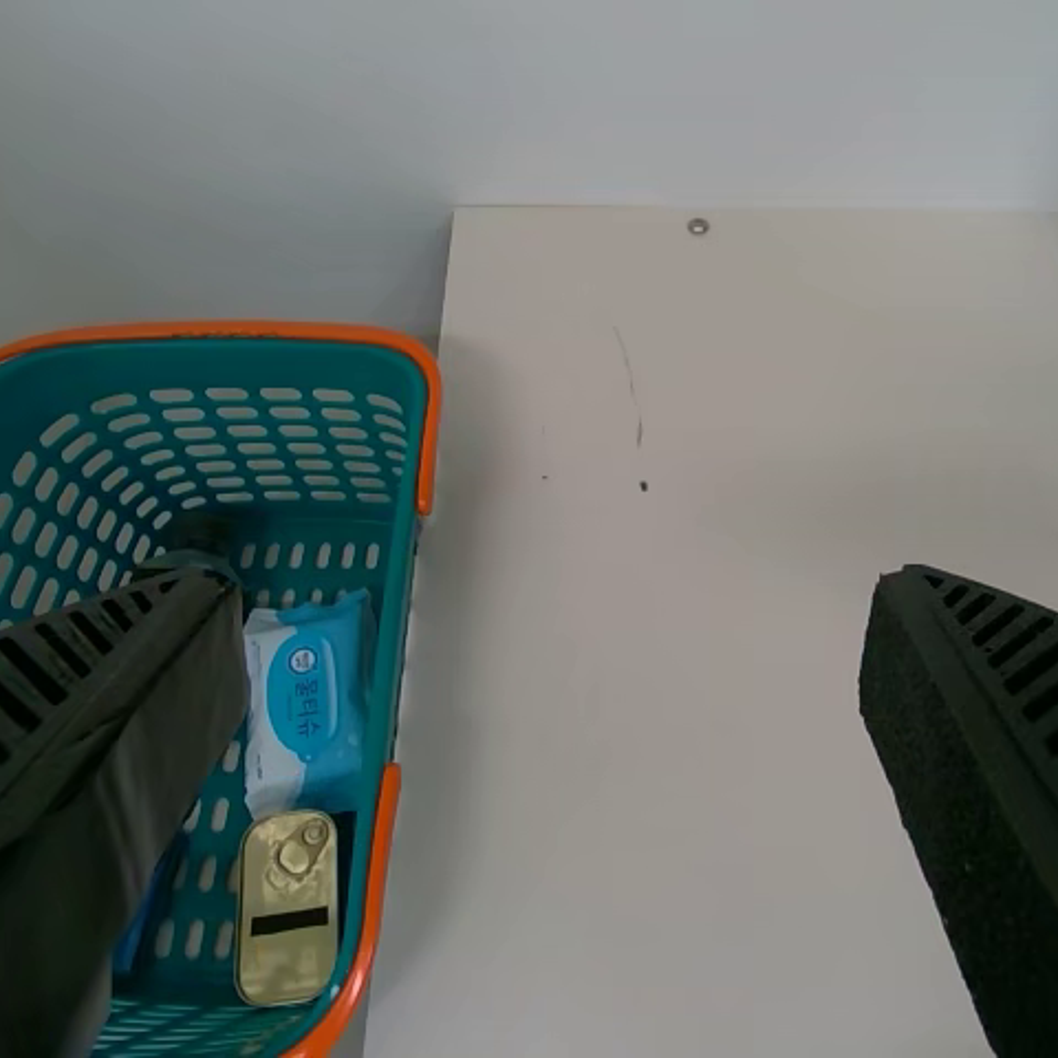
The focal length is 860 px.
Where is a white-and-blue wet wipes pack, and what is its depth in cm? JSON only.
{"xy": [307, 651], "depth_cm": 54.6}
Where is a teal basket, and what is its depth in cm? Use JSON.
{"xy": [56, 457], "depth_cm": 52.0}
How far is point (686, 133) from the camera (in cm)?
55.1
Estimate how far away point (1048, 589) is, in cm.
47.4
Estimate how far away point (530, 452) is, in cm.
51.3
